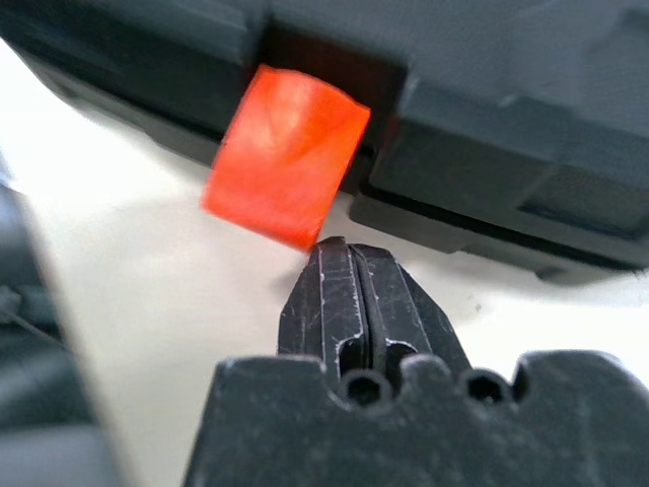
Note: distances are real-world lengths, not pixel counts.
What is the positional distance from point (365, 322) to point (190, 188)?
9.6 cm

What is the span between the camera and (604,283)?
0.143m

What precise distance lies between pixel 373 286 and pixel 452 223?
4.6 cm

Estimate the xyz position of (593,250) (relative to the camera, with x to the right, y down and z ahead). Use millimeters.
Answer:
(71, 2, 104)

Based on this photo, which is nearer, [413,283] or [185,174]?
[413,283]

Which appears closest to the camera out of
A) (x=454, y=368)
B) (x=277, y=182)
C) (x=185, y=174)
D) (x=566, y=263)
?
(x=454, y=368)

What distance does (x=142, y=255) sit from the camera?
131 mm

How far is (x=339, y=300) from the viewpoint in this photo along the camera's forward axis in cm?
6.9

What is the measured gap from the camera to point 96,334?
12.2 centimetres

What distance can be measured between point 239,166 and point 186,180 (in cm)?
6.7

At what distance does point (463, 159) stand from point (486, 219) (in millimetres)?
26

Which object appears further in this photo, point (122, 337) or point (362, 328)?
point (122, 337)

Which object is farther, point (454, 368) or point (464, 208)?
point (464, 208)

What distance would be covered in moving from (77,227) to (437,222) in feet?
0.377

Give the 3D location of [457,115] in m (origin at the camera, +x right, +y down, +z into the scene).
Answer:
(0.027, -0.024, 0.078)

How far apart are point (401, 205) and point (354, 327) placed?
53mm

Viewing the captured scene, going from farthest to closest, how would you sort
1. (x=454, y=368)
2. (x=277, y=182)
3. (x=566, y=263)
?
1. (x=566, y=263)
2. (x=277, y=182)
3. (x=454, y=368)

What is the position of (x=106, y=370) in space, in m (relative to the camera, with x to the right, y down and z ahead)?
(-0.063, 0.039, 0.118)

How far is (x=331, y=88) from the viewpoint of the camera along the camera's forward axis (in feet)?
0.274

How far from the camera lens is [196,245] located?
0.133 metres

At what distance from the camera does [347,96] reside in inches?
3.36

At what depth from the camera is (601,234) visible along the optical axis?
0.315ft

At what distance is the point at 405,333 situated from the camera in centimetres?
6.3
